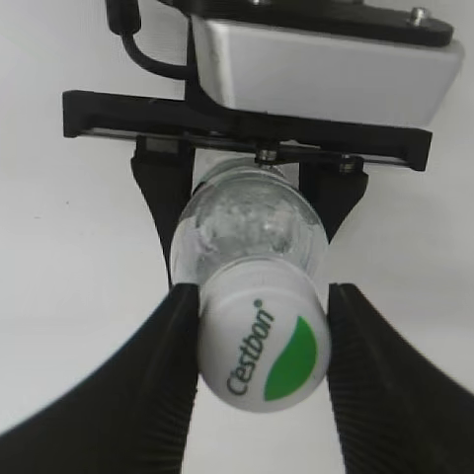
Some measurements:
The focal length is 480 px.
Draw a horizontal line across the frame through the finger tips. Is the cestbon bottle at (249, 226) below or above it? The cestbon bottle at (249, 226) appears above the finger tips in the frame.
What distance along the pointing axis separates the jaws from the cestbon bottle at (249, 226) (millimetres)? Looks like 39 mm.
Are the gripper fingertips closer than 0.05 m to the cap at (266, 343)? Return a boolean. True
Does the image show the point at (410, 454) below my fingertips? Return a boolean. True.
